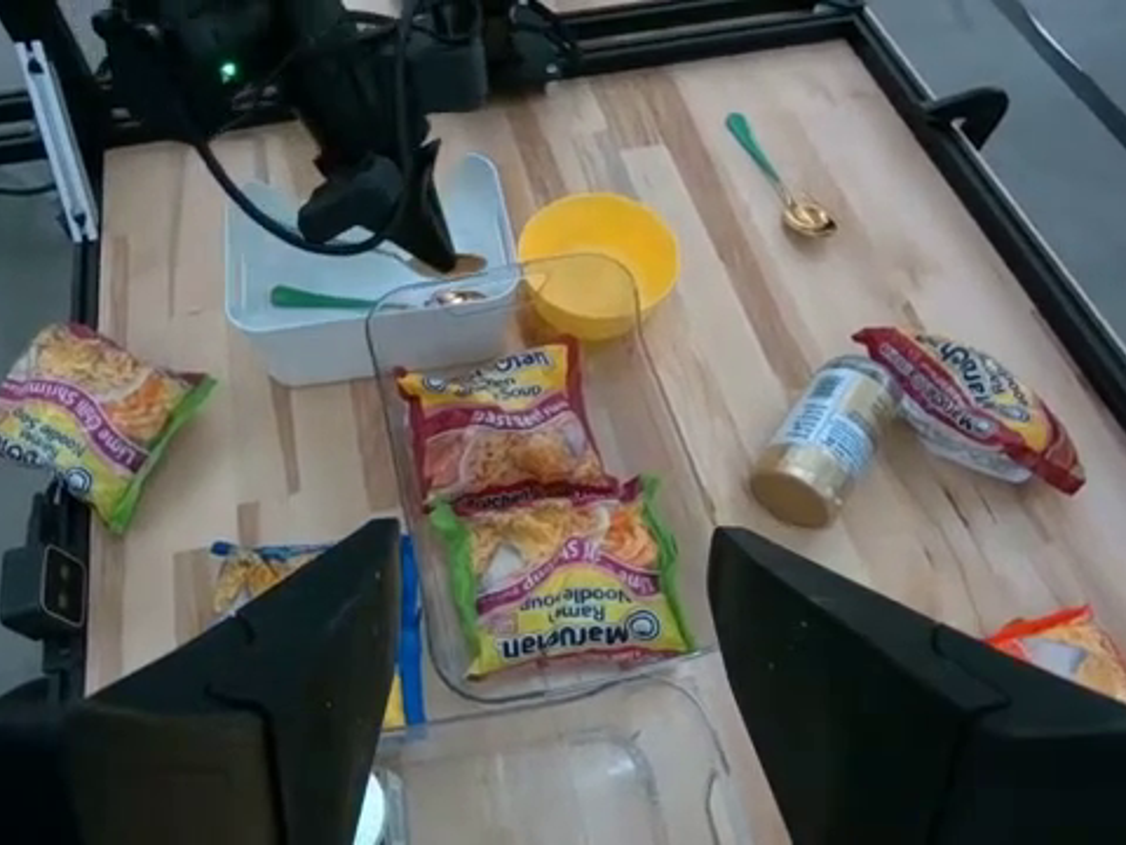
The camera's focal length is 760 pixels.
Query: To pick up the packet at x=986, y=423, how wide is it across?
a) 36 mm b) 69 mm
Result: b) 69 mm
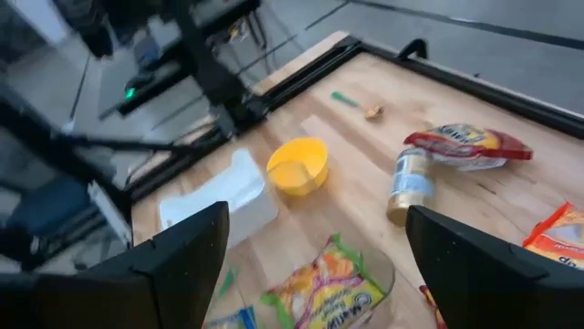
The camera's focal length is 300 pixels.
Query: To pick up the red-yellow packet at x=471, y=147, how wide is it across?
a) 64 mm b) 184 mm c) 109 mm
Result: a) 64 mm
